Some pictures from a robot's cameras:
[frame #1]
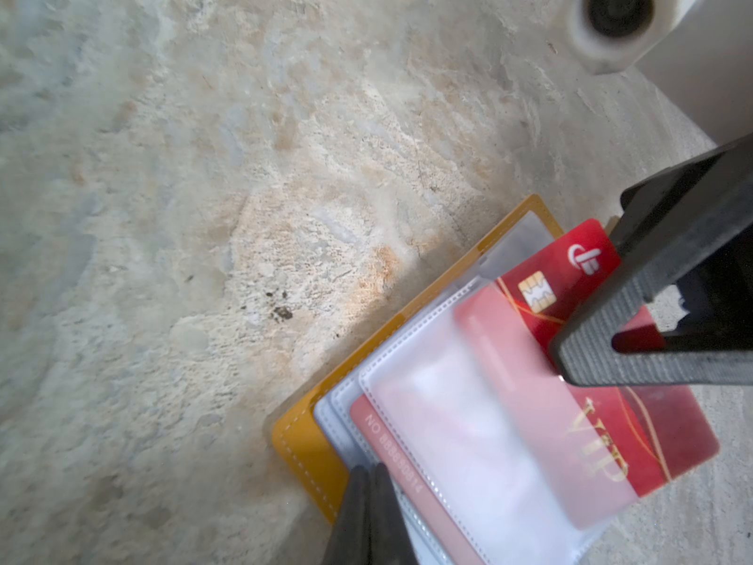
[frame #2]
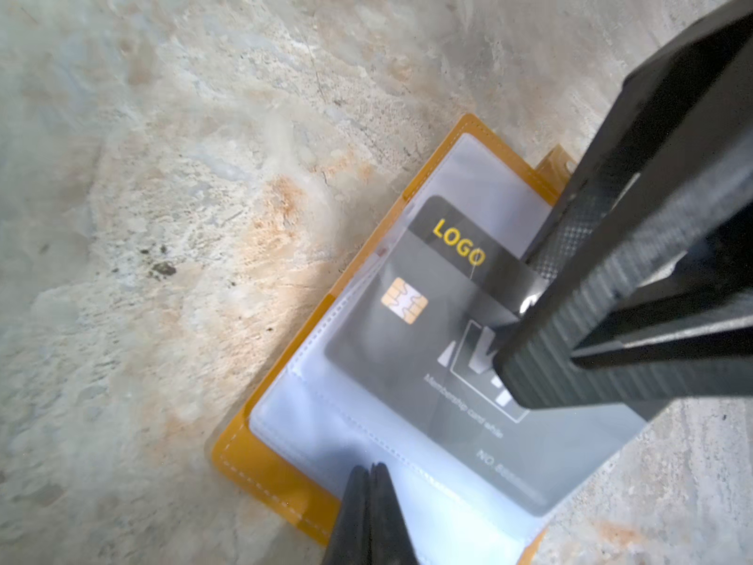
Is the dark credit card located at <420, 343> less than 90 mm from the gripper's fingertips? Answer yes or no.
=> Yes.
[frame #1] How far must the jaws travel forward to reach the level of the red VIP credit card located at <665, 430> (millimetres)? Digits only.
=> 10
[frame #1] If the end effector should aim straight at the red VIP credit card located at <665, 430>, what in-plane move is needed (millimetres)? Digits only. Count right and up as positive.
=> [96, 8]
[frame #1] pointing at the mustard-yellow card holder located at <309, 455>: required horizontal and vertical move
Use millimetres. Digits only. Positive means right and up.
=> [-17, 5]
